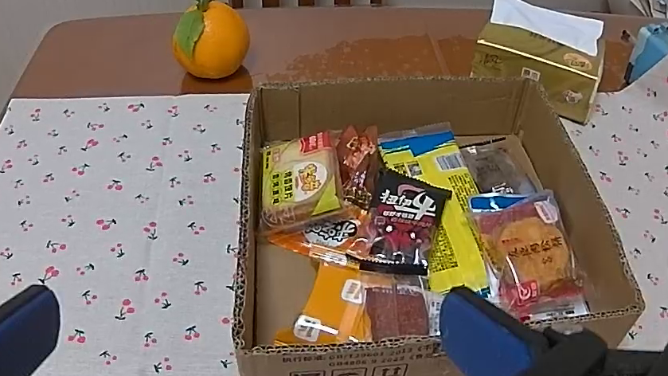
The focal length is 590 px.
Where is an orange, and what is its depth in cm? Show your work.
Pixel: (211, 40)
Endpoints: (200, 78), (222, 2)
Size in pixels = √((222 - 200)² + (78 - 2)²) = 79 px
Actual size ≈ 8.1 cm
Distance = focal length × actual size / size in pixels = 590 × 8.1 / 79 = 60.5 cm
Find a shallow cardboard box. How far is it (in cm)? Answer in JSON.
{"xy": [336, 372], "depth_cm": 31.8}
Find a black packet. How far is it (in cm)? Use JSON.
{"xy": [404, 214], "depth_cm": 40.6}
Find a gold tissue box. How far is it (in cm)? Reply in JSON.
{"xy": [538, 65], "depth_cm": 52.6}
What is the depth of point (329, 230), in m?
0.41
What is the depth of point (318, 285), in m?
0.37
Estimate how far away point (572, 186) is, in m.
0.40
